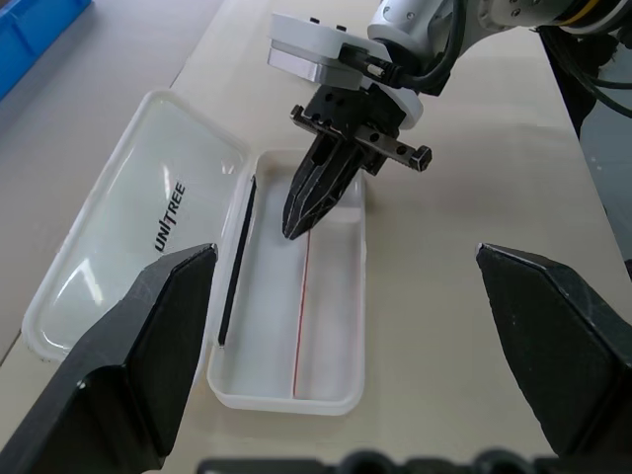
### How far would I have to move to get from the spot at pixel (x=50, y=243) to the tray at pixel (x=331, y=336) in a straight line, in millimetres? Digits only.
218

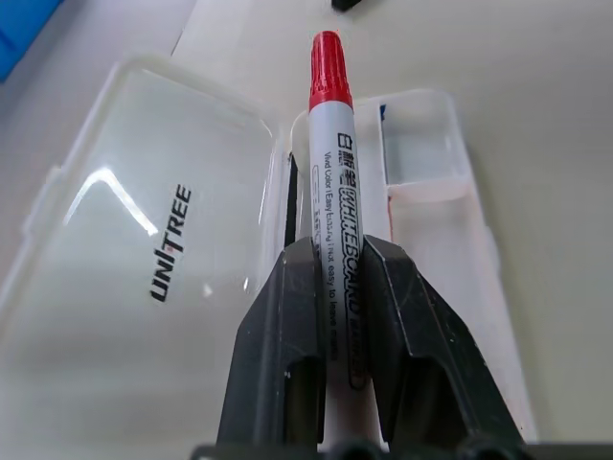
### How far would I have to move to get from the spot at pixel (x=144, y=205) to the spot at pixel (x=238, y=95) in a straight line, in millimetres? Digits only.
137

